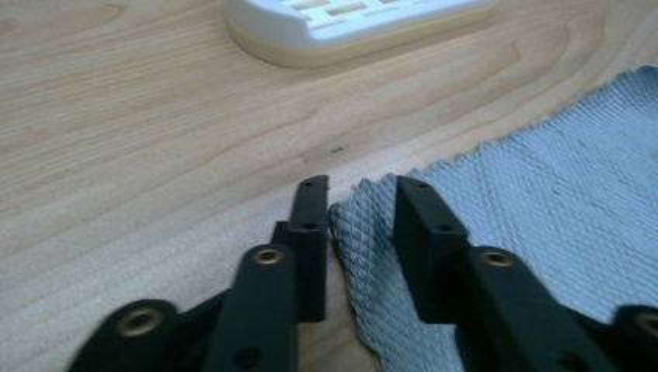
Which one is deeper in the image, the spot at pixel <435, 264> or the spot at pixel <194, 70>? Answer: The spot at pixel <194, 70>.
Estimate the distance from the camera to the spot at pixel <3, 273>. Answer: 9.2 cm.
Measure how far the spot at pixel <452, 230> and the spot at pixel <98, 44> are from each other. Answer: 15.9 cm.
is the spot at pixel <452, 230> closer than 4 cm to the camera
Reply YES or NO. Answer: NO.
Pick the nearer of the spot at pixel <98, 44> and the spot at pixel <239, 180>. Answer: The spot at pixel <239, 180>.
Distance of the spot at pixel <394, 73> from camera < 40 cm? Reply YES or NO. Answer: YES.
